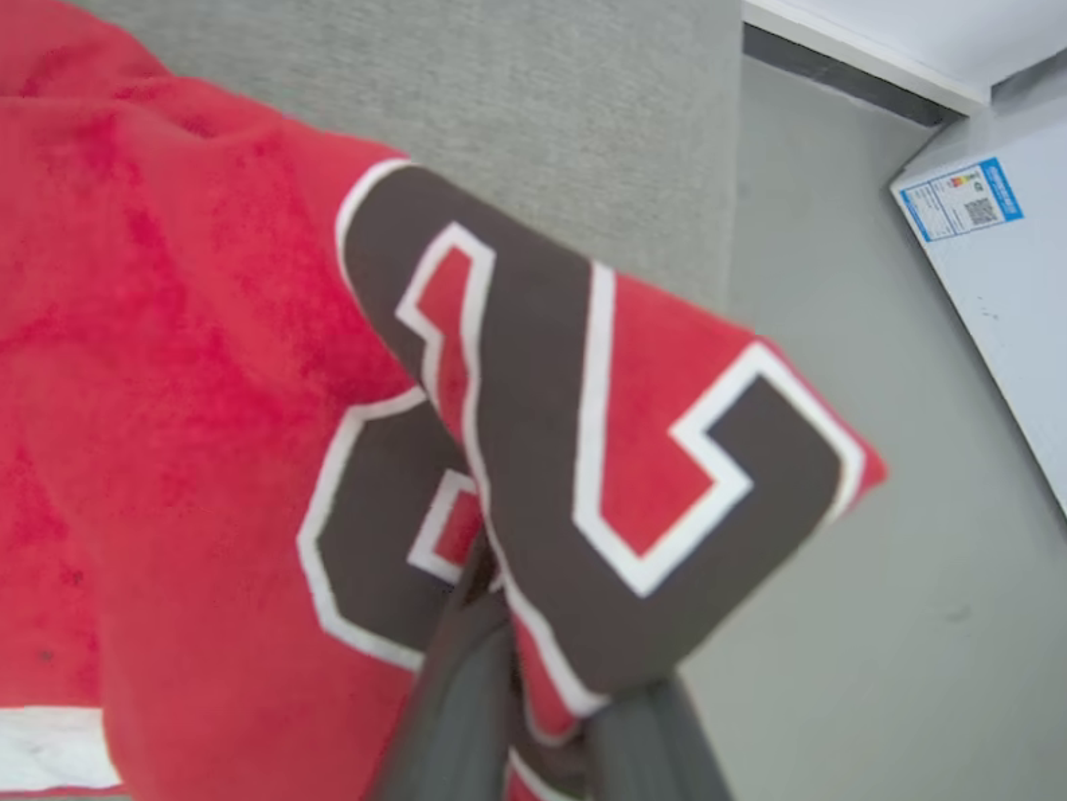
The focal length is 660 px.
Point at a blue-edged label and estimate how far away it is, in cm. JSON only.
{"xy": [961, 198], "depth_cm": 70.8}
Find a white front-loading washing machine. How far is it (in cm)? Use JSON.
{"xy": [1038, 395], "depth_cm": 79.8}
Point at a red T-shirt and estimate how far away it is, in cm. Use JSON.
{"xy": [18, 367], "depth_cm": 13.2}
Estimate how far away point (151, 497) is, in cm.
13.4
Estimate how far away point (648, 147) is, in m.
0.237
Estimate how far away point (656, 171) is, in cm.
23.9
